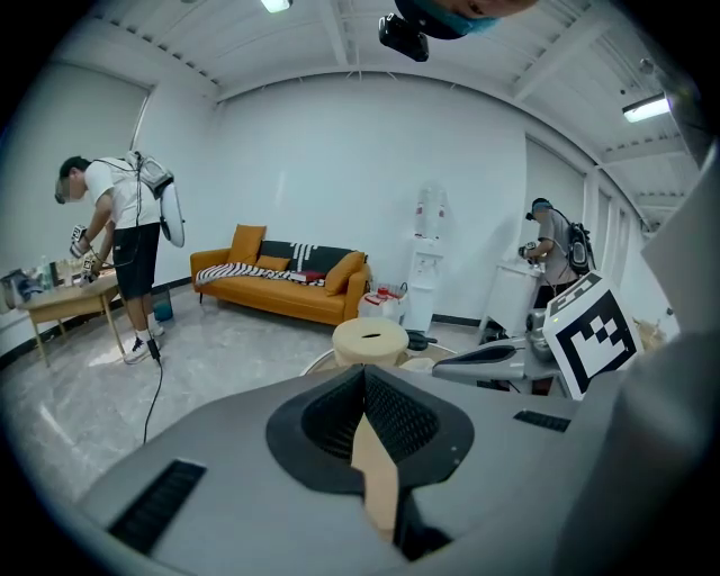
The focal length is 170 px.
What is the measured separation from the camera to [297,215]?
1709 mm

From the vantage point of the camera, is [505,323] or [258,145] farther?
[258,145]

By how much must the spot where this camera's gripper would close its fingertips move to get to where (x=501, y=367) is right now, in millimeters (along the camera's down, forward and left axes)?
(27, 13, -126)

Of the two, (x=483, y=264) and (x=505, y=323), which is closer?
(x=505, y=323)

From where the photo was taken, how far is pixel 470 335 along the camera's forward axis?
60.27 inches

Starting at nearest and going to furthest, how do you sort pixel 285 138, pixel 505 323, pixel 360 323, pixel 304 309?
pixel 360 323 → pixel 304 309 → pixel 505 323 → pixel 285 138

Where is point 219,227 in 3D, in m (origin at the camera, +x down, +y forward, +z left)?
(-0.736, 1.847, 1.887)

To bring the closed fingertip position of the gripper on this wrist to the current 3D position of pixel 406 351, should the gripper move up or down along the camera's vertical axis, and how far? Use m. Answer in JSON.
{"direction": "down", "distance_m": 0.164}

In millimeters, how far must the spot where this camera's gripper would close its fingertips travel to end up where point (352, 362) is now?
299

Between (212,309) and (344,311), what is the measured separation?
1420mm

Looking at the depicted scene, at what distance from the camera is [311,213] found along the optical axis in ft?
5.530

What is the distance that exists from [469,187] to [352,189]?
120.2 cm

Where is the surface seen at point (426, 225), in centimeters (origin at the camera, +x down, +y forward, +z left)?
(-49.3, 137.3, -58.3)

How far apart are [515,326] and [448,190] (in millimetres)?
1459

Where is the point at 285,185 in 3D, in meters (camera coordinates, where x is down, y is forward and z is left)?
(-1.079, 1.640, 0.826)

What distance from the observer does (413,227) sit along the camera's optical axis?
5.233 feet

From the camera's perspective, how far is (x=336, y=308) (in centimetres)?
114.9

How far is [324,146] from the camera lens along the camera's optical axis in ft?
4.895

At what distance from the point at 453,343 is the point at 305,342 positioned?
1291 mm

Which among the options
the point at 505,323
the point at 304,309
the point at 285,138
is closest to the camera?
the point at 304,309

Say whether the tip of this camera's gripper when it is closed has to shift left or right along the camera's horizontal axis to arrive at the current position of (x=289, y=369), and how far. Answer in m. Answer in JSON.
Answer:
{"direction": "left", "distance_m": 0.434}

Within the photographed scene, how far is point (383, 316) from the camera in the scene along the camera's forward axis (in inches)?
35.55

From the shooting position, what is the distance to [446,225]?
1.545m

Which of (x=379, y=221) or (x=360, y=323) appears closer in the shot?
(x=360, y=323)

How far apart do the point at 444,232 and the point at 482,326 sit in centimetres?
115.5

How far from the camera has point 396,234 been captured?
1634mm

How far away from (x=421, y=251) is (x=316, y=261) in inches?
40.10
